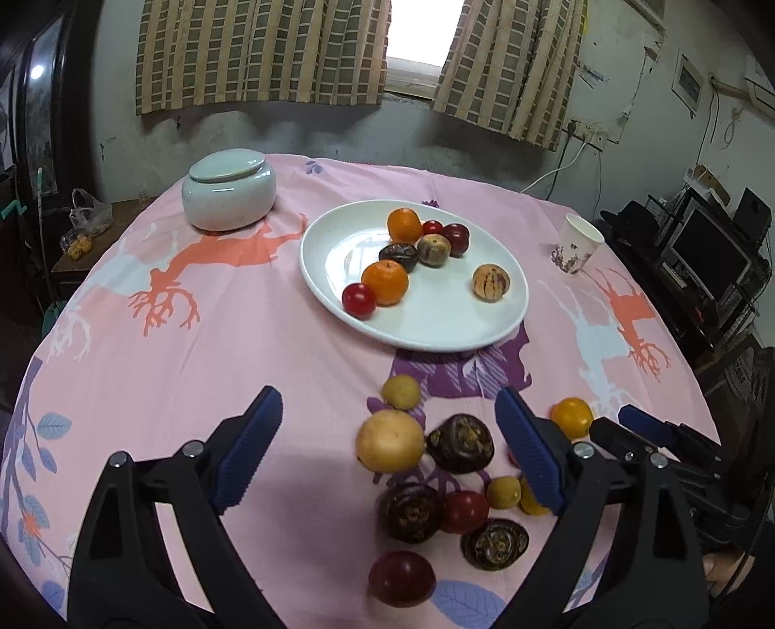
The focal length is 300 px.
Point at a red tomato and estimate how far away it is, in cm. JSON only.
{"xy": [359, 302], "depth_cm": 25.5}
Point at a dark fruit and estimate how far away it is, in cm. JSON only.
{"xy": [461, 446], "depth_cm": 18.3}
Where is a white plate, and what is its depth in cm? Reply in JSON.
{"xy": [440, 315], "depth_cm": 29.7}
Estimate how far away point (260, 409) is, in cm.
9.5
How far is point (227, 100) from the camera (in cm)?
71.5
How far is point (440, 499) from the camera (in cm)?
15.9
